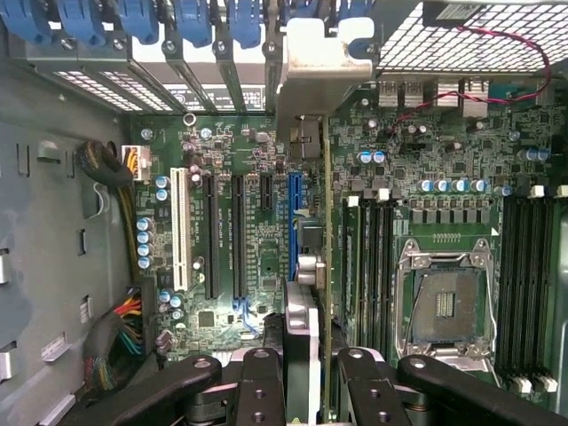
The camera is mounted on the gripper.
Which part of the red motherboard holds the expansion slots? The motherboard is green, not red; the left part.
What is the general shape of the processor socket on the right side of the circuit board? Roughly square
Now find how far the surface at 315,106 is from the motherboard at 426,160. 0.167 metres.
The surface at 261,207 is how far from the camera? 0.251 metres.
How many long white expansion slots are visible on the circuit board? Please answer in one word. One
Need to know the nearer one: the motherboard at 426,160 or the surface at 315,106. The surface at 315,106.
